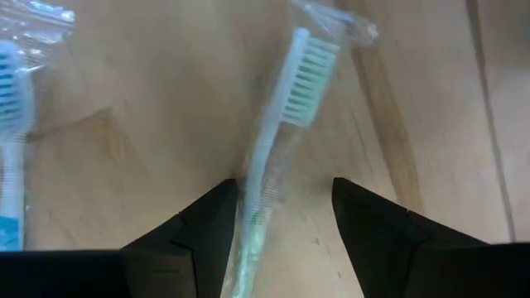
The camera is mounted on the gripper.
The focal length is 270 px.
Identify whether the toothbrush at (17, 107) is left or right of the gripper in the image.
left
In the gripper frame, how far must I translate up or down so I'm aligned with the toothbrush at (17, 107)? [centimeters] Digits only. Positive means down.
-3.5
The toothbrush at (17, 107) — depth? [centimeters] Digits only.
9.8
